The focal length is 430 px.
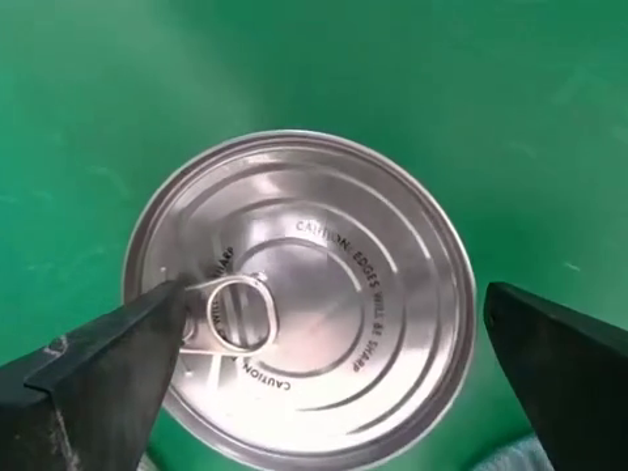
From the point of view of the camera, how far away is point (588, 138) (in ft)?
0.357

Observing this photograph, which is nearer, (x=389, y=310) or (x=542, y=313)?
(x=542, y=313)

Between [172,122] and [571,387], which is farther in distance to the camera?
[172,122]

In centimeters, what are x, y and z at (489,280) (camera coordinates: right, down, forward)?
(4.8, 1.2, 11.8)

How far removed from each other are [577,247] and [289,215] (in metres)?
0.077

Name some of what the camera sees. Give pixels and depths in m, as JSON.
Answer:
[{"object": "tin", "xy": [300, 300], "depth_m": 0.115}]

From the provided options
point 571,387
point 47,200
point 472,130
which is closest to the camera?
point 571,387

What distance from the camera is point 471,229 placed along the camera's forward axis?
117 millimetres

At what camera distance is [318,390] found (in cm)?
11.8

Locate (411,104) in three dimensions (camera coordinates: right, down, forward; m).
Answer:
(0.026, -0.035, 0.113)

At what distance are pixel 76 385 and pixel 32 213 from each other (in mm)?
99

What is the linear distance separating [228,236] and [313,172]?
2.9cm

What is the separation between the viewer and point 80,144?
12.9cm

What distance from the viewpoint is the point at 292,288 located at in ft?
0.378

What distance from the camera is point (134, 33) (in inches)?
4.76

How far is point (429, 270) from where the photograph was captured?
4.36 inches

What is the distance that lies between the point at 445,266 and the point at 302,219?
39 mm

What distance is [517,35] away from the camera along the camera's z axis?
107mm
